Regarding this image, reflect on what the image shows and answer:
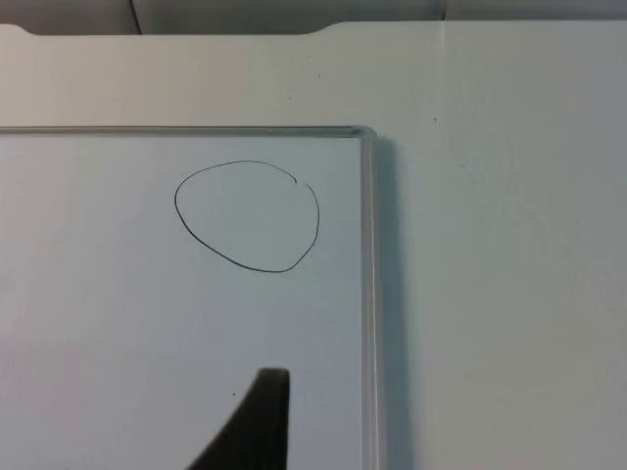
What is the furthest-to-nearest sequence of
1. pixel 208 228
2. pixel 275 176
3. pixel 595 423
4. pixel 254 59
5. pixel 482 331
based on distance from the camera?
pixel 254 59
pixel 275 176
pixel 208 228
pixel 482 331
pixel 595 423

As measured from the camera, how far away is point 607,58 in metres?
0.65

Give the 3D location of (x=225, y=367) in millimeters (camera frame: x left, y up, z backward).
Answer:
(61, -81, -420)

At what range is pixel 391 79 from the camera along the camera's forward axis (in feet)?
2.12

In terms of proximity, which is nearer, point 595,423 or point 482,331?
point 595,423

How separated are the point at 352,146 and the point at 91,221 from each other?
0.809ft

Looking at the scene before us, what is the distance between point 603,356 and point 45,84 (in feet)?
2.02

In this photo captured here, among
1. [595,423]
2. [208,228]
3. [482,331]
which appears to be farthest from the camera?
[208,228]

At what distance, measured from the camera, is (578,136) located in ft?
1.88

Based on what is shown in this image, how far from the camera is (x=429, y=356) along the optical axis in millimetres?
425

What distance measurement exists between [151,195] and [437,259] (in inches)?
10.18

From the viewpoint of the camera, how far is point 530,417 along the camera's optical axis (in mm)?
392

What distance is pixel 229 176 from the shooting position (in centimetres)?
55.1

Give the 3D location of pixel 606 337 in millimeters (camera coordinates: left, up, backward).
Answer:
(-209, -61, -428)

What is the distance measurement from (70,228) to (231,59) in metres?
0.29

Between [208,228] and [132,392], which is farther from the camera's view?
[208,228]

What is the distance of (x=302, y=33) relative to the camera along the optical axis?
2.566 ft

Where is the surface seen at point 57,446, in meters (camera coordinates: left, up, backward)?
(0.164, -0.126, -0.388)

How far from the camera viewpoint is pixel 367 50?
688 mm

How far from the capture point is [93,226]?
51.5 centimetres

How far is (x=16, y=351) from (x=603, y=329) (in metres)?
0.42

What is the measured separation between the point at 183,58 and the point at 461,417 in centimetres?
51.2

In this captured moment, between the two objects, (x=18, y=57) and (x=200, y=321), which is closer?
(x=200, y=321)
